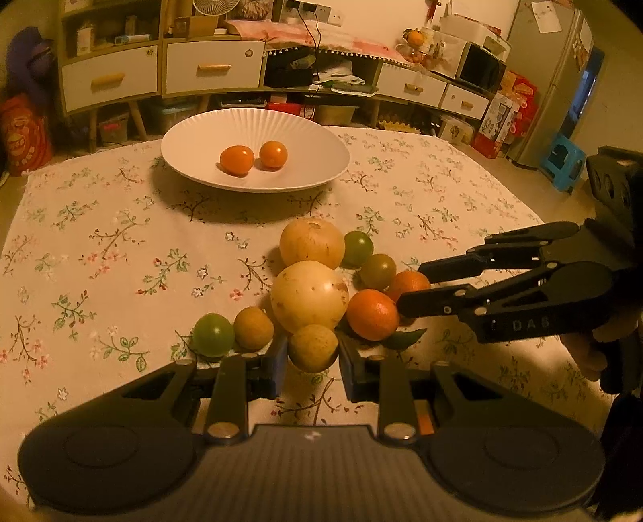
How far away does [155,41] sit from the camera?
671 mm

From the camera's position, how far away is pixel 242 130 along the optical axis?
0.35 metres

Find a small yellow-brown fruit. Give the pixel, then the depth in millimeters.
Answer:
(314, 347), 150 millimeters

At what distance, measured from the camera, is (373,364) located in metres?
0.11

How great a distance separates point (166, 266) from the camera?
218mm

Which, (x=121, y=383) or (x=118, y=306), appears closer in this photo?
(x=121, y=383)

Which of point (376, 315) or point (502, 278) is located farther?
point (502, 278)

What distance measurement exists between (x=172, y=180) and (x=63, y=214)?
0.13m

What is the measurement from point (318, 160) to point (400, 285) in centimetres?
19.8

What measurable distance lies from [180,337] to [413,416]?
0.533ft

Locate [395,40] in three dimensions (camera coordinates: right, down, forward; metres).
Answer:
(0.465, -1.305, 1.238)

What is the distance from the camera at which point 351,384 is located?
107 mm

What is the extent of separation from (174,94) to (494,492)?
1209 mm

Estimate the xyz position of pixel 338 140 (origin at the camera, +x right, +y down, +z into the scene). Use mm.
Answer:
(33, -167, 345)

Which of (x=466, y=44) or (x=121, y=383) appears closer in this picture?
(x=121, y=383)

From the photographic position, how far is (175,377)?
8.7 centimetres

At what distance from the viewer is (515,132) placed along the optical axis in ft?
5.06

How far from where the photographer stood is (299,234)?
0.22 meters
